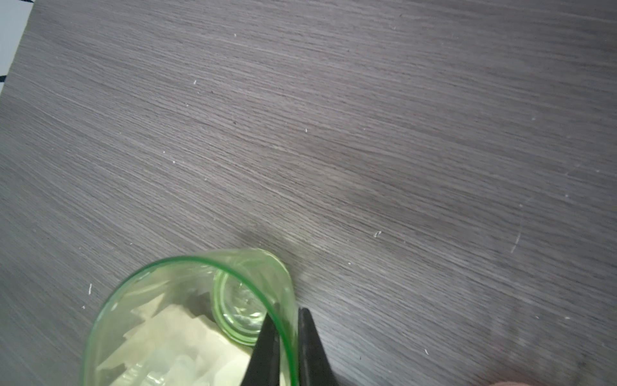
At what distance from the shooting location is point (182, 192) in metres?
0.184

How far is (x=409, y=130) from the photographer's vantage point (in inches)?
5.72

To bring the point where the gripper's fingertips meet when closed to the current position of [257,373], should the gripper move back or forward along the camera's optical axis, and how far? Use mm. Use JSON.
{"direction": "back", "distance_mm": 35}

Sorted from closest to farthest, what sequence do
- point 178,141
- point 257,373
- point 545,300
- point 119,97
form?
point 257,373
point 545,300
point 178,141
point 119,97

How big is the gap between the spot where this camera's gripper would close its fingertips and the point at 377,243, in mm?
75

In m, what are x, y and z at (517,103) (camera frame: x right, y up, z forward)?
(0.134, 0.051, 0.132)

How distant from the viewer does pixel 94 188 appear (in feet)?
0.683

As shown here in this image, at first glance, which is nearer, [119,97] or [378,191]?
[378,191]

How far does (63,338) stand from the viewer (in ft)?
0.670

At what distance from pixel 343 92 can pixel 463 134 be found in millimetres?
83

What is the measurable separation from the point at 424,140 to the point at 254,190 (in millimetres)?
125

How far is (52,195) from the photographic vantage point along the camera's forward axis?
0.222 meters

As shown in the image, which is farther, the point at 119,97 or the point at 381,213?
the point at 119,97

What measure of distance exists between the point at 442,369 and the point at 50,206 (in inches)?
14.34

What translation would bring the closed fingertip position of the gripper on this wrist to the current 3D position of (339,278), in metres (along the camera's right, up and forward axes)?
(0.027, -0.004, 0.054)

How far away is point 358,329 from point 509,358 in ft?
0.273

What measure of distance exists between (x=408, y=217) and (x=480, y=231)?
0.041 meters

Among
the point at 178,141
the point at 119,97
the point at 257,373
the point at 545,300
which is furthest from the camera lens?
the point at 119,97

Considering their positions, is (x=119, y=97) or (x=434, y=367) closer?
(x=434, y=367)

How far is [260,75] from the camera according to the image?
175 mm

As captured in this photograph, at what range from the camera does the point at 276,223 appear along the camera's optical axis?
0.162m

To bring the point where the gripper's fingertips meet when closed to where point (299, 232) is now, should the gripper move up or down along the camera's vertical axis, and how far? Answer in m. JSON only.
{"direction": "up", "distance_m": 0.024}

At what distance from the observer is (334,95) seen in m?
0.159

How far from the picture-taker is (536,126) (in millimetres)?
129

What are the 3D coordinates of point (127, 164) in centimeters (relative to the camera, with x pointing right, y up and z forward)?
(-16.0, 2.6, 20.1)

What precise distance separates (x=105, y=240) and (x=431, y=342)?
0.897ft

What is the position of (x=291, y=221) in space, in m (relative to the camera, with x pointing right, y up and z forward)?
(-0.006, -0.019, 0.160)
